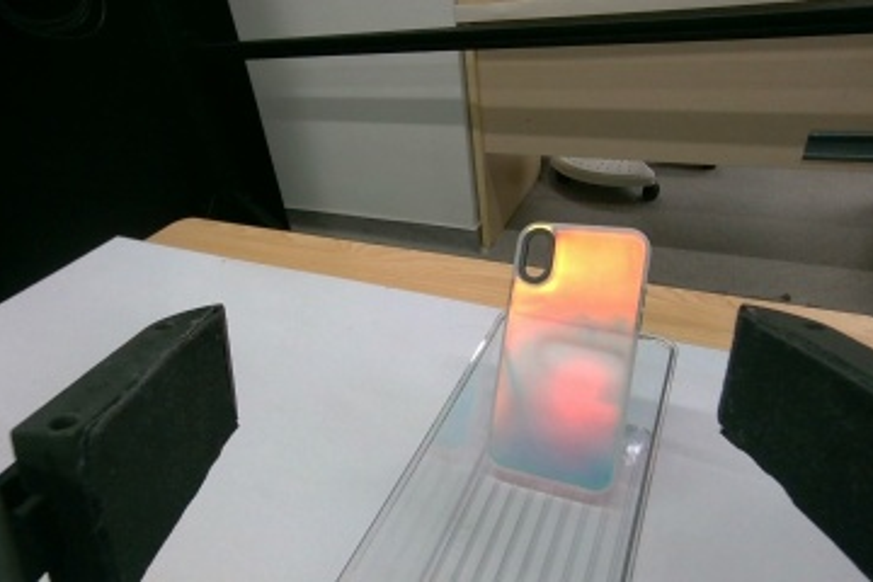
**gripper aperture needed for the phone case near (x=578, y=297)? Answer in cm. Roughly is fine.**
approx. 7 cm

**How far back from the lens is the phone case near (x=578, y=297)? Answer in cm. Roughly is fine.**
approx. 29 cm

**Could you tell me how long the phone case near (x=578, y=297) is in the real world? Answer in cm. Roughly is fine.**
approx. 15 cm

